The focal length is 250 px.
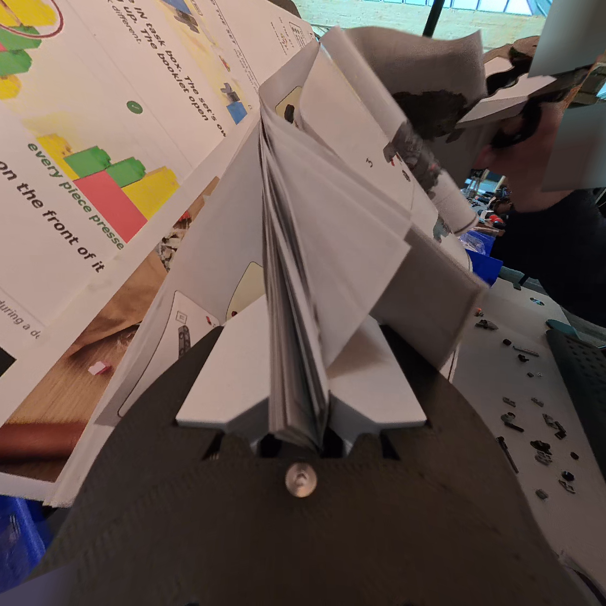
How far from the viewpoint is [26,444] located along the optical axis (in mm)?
87

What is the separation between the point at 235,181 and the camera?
126mm

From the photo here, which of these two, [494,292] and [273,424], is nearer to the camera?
[273,424]

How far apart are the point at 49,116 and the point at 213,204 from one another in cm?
6.8

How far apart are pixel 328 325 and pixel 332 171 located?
0.047 metres

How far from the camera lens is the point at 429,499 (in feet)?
0.153

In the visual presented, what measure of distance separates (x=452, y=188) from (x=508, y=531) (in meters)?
0.280

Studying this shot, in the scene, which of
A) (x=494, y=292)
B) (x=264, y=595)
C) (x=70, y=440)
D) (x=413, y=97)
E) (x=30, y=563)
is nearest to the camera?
(x=264, y=595)

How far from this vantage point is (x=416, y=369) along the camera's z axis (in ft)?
0.253

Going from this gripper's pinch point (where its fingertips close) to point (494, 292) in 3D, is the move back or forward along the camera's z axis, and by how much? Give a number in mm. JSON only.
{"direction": "forward", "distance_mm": 566}

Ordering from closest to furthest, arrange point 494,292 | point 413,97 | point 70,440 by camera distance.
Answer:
point 70,440, point 413,97, point 494,292

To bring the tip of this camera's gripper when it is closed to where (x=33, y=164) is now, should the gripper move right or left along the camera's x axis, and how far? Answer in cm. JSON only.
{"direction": "left", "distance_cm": 10.4}

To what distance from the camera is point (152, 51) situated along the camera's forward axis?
0.140m

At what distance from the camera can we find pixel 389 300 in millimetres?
85

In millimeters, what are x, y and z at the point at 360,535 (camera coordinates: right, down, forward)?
(10, 39, 42)

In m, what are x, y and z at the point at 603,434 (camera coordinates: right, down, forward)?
(0.434, 0.190, 0.367)

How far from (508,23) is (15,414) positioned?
8306 millimetres

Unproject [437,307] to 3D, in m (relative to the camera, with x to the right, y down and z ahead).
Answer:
(0.039, 0.001, 0.073)

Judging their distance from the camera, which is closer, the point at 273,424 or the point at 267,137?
the point at 273,424

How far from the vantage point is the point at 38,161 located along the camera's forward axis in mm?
99

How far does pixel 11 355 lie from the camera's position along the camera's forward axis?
0.086 meters

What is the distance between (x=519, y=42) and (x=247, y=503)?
17.65 inches

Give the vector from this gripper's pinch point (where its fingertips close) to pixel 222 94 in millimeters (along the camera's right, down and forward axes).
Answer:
(-55, -127, 21)

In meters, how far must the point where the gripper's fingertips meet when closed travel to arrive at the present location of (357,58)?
0.139

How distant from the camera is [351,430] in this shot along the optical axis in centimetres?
6.8

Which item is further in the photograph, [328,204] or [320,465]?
[328,204]

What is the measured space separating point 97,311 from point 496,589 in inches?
5.34
